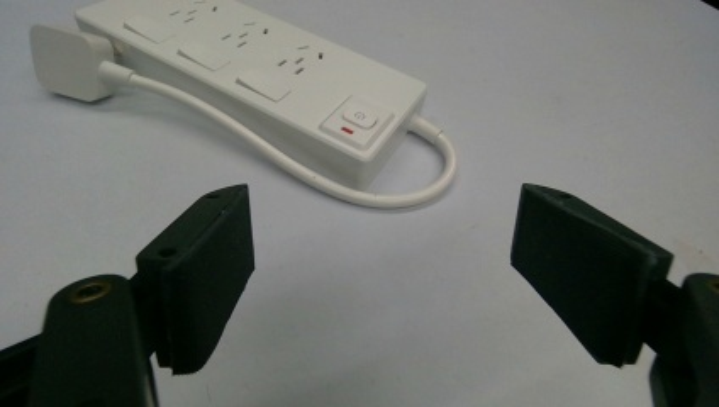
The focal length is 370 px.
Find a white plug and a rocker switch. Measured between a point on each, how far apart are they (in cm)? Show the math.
White plug: pixel (61, 63), depth ≈ 20.0 cm
Rocker switch: pixel (356, 119), depth ≈ 19.8 cm
Gap across the image ≈ 16.5 cm
Depth gap = 20.0 - 19.8 = 0.2 cm
Total distance = √(gap across the image² + depth gap²) = √(16.5² + 0.2²) = 16.5 cm
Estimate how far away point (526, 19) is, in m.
0.38
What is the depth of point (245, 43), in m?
0.23
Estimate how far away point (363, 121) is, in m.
0.20
